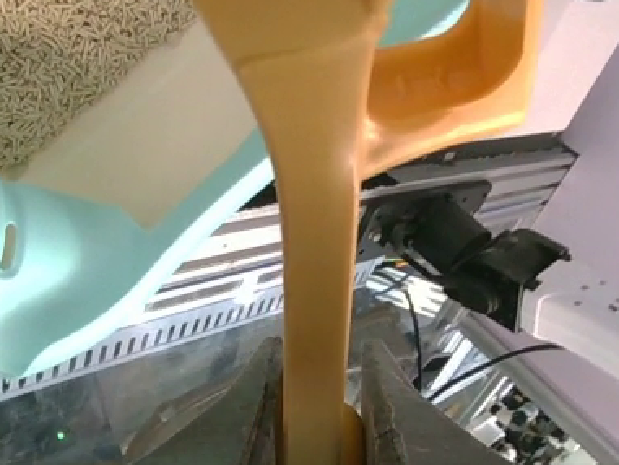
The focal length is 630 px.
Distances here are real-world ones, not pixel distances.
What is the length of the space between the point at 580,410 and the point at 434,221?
0.452 metres

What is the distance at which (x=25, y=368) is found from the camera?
23.0 centimetres

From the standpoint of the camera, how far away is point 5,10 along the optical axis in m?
0.259

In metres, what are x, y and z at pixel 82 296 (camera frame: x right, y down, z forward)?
(-0.085, 0.024, 0.238)

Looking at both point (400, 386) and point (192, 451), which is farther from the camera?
point (400, 386)

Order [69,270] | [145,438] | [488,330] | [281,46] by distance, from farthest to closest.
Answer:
[488,330] → [145,438] → [69,270] → [281,46]

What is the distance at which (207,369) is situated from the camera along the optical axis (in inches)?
21.93

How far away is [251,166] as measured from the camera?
0.246 meters

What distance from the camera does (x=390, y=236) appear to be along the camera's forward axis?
24.24 inches

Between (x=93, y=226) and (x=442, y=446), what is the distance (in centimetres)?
19.1

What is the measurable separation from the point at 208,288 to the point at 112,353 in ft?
0.274

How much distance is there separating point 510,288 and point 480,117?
1.524ft

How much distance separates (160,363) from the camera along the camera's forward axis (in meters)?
0.502

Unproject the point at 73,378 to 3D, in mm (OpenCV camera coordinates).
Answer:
(-166, 103, 445)

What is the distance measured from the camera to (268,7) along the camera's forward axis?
0.073m

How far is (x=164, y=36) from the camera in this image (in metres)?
0.313

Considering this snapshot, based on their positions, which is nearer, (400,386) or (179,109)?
(400,386)

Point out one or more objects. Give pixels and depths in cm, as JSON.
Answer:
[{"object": "scoop handle", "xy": [322, 288], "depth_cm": 9.0}]
